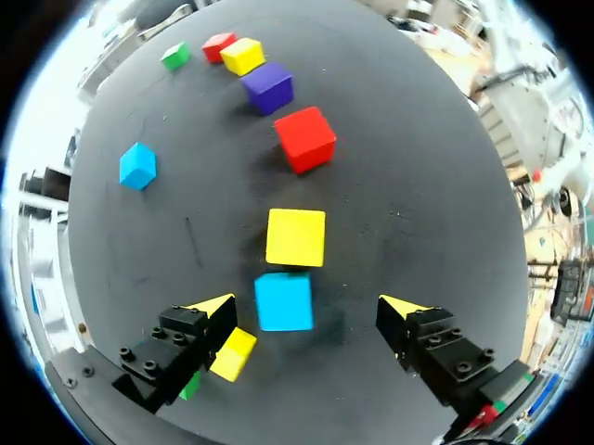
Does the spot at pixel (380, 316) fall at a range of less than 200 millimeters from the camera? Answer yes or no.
yes
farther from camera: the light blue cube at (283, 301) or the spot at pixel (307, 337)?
the spot at pixel (307, 337)
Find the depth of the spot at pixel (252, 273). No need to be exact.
132 millimeters
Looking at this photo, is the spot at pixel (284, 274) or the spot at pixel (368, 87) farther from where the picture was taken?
the spot at pixel (368, 87)
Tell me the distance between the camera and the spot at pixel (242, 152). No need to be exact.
141 millimeters
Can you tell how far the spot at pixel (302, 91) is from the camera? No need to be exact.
144 millimeters
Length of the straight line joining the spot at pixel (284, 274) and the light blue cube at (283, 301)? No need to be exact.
18 millimeters
